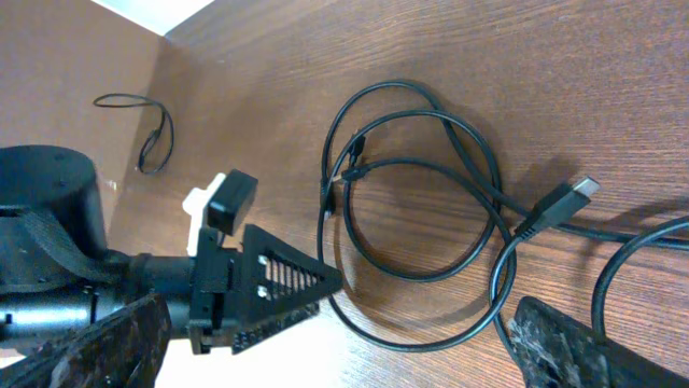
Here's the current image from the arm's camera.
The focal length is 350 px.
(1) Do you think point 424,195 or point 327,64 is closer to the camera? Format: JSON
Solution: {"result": "point 424,195"}
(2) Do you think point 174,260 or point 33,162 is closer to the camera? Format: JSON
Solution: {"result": "point 33,162"}
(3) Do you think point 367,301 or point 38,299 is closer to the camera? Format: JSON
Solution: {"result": "point 38,299"}
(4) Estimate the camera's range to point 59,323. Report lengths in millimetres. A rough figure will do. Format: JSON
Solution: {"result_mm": 198}
